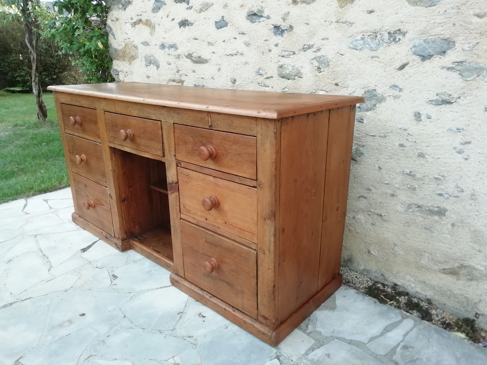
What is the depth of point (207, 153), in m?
1.265
